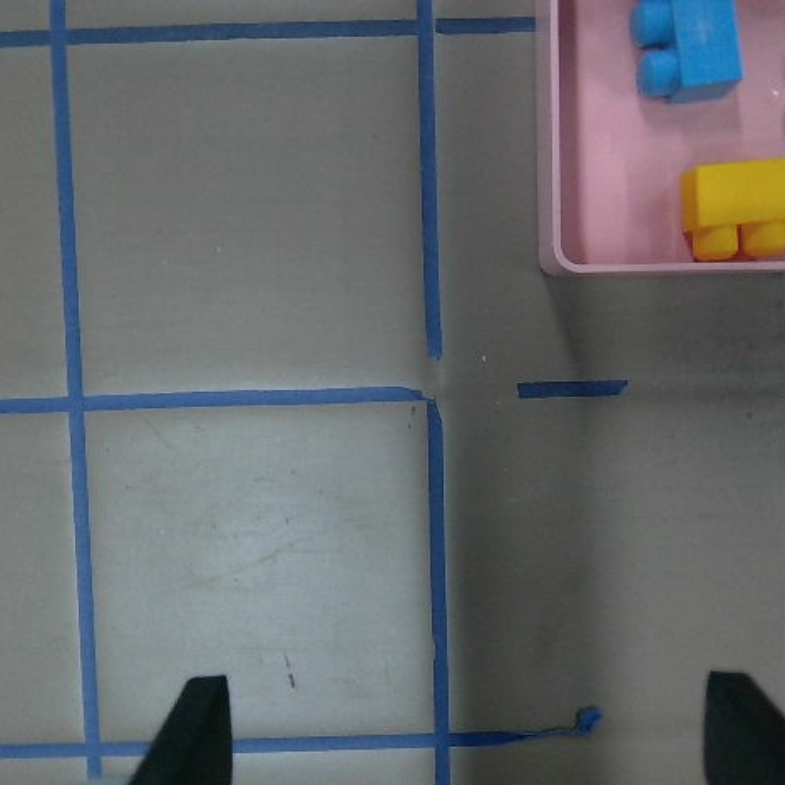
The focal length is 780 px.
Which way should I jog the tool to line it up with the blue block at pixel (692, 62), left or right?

With respect to the fingers, the blue block at pixel (692, 62) is located on the right.

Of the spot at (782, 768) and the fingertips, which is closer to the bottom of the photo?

The spot at (782, 768) is nearer the bottom of the photo than the fingertips.

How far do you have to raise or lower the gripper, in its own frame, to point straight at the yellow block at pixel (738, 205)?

The gripper's vertical error to the yellow block at pixel (738, 205), expressed in its own frame, is 14.3 centimeters up.

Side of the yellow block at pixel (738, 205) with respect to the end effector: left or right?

In this image, the yellow block at pixel (738, 205) sits on the gripper's right.

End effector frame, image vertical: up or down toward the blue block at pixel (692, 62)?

For the jaws to point directly at the blue block at pixel (692, 62), the camera frame direction is up.

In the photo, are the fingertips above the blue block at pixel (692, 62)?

No.

